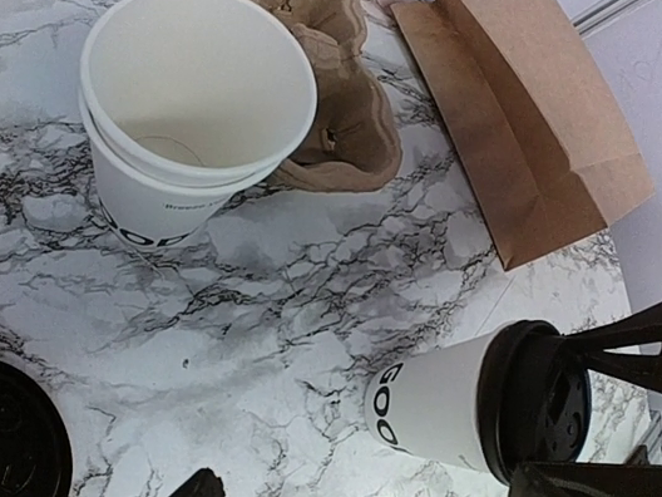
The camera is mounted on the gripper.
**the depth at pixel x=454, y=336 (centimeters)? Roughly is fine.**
Around 33 centimeters.

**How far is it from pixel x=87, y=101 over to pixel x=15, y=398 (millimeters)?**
About 149 millimeters apart.

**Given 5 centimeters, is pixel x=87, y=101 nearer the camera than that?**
No.

